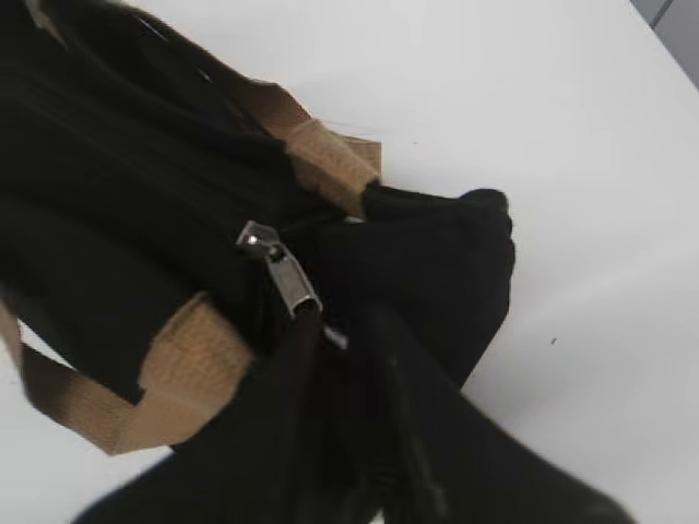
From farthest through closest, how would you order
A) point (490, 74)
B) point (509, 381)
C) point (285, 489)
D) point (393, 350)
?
point (490, 74) > point (509, 381) > point (393, 350) > point (285, 489)

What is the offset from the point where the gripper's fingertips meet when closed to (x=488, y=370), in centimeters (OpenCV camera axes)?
(7.6, 4.5, 17.3)

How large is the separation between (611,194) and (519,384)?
0.127 meters

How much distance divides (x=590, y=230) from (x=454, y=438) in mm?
276

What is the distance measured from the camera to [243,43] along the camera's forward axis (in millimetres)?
394

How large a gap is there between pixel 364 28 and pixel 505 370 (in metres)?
0.254

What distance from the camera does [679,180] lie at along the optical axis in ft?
1.048

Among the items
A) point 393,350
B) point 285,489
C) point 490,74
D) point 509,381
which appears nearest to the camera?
point 285,489

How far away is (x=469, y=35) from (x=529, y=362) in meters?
0.227

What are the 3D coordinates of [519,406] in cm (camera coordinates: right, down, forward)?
(8.9, 8.7, 28.5)

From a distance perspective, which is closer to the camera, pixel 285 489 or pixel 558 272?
pixel 285 489

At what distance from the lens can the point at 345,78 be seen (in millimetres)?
374

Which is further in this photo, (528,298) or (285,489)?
(528,298)

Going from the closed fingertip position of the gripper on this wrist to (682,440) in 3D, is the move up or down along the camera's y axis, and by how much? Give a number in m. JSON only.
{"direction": "down", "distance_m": 0.074}

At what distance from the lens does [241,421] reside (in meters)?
0.076

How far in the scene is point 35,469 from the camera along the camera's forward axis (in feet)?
0.990

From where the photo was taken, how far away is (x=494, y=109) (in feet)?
1.156

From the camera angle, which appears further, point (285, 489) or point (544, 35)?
point (544, 35)

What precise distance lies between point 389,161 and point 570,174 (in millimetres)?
111

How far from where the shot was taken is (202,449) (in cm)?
7.0

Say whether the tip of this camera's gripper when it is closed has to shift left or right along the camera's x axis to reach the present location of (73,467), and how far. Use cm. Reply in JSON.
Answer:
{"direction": "left", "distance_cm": 15.3}

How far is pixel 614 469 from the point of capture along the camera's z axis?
26.9 centimetres

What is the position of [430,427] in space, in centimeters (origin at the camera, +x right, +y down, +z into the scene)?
(1.1, 2.6, 7.5)

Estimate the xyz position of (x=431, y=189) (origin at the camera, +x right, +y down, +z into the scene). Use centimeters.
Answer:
(5.0, -3.3, 33.6)

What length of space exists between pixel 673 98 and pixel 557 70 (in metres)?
0.072

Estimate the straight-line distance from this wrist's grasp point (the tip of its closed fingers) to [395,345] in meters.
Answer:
0.025

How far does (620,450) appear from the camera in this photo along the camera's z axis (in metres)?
0.272
